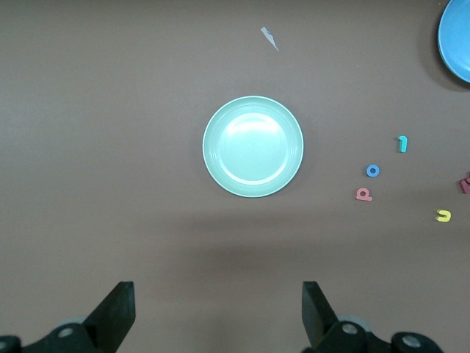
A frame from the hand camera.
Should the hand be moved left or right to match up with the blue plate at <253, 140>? right
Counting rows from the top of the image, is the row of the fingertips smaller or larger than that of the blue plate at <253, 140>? larger
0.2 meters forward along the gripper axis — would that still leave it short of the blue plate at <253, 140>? yes
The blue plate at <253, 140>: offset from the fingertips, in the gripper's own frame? right: 0.043 meters / up: 0.105 meters / forward: 0.418 meters
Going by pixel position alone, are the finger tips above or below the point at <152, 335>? above
